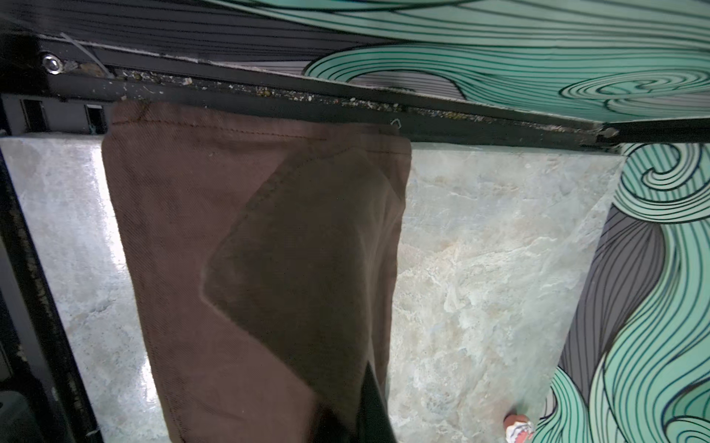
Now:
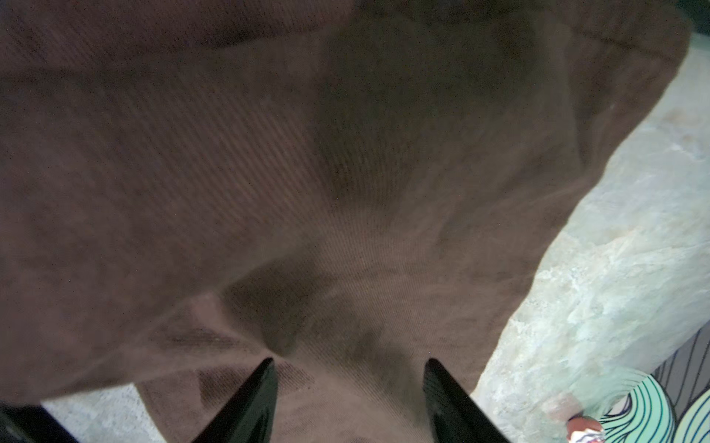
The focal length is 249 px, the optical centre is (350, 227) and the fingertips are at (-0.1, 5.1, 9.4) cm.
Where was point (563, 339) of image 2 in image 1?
[450, 327]
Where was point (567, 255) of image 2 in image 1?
[417, 259]
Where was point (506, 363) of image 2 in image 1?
[411, 349]
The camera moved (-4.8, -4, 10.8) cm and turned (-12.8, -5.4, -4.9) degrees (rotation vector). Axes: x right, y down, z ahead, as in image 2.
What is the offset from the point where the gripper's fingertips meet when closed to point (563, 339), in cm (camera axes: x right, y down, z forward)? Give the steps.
In image 1: (450, 327)
Lens distortion: small
With the camera's turn undone = (450, 327) rotated by (12.8, 5.4, 4.9) degrees = (464, 278)
Parallax in x = 464 - 563 = -99 px
Pixels from centre = 464 - 350 = 114 px
Depth = (focal length · move right - pixels from centre · move ahead) / parallax = (249 · (-4.8) - 114 · 10.8) / (-99) = (-1195.2 - 1231.2) / (-99) = -2426.4 / (-99) = 24.5 cm
Right of the camera ≈ 21.1 cm
Down from the camera ≈ 10.3 cm
From the fingertips = (right, down, depth) - fingertips = (21.1, 10.3, 24.5) - (-0.1, 5.1, 9.4) = (21.2, 5.2, 15.1) cm
Between the fingers? no
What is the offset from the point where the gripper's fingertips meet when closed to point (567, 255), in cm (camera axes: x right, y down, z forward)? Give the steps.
In image 1: (417, 259)
Lens distortion: small
With the camera's turn undone = (417, 259) rotated by (12.8, 5.4, 4.9) degrees = (442, 210)
Parallax in x = 442 - 567 = -125 px
Pixels from centre = 442 - 350 = 92 px
Depth = (focal length · move right - pixels from centre · move ahead) / parallax = (249 · (-4.8) - 92 · 10.8) / (-125) = (-1195.2 - 993.6) / (-125) = -2188.8 / (-125) = 17.5 cm
Right of the camera ≈ 15.4 cm
Down from the camera ≈ 1.8 cm
From the fingertips = (right, down, depth) - fingertips = (15.4, 1.8, 17.5) - (-0.1, 5.1, 9.4) = (15.5, -3.3, 8.1) cm
Between the fingers? no
